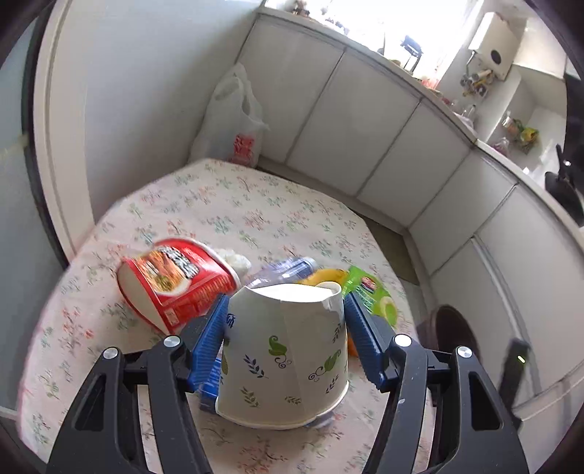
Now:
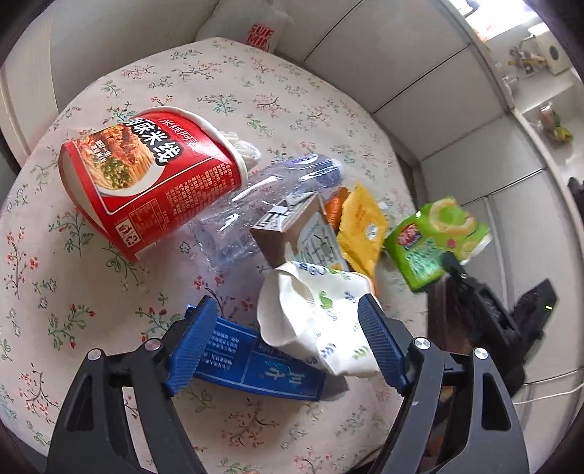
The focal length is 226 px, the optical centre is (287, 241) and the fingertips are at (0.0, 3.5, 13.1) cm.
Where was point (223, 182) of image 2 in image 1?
[225, 287]
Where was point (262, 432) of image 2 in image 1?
[273, 465]
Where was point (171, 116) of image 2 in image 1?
[188, 245]
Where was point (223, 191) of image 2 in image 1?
[226, 293]
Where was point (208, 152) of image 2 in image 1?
[214, 270]
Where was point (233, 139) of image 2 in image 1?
[230, 255]
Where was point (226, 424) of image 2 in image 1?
[241, 457]
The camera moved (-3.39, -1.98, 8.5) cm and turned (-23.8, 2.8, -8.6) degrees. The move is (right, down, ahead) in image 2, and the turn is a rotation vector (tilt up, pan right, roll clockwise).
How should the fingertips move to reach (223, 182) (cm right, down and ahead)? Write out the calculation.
In image 1: (225, 287)
Lens distortion: too large to triangulate
Depth by eye ≈ 12.5 cm
Right of the camera ≈ -3.8 cm
Down from the camera ≈ -3.5 cm
From the fingertips = (right, down, depth) − fingertips = (-3.8, -3.5, 12.5) − (0.0, 3.5, 13.1) = (-3.8, -7.0, -0.6) cm
Between the fingers? no
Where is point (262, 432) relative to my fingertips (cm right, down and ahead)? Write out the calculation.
In image 1: (273, 465)
Lens distortion: too large to triangulate
Depth by eye ≈ 15.6 cm
Right of the camera ≈ -2.4 cm
Down from the camera ≈ 18.2 cm
From the fingertips = (right, down, depth) − fingertips = (-2.4, 18.2, 15.6) − (0.0, 3.5, 13.1) = (-2.4, 14.7, 2.5) cm
Between the fingers? no
